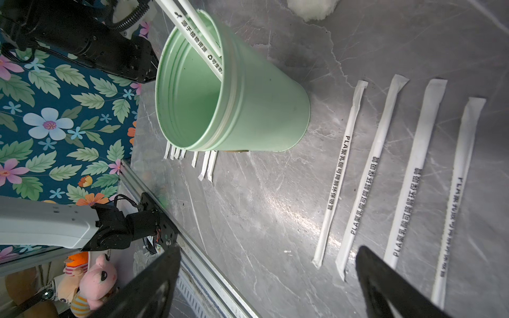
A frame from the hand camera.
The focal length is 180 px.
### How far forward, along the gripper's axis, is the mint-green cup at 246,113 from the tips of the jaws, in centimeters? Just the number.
8.5

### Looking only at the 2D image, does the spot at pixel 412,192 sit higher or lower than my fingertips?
higher

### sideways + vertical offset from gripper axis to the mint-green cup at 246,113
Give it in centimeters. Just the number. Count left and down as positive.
1.4, -5.1

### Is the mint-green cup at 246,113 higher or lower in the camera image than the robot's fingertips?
higher

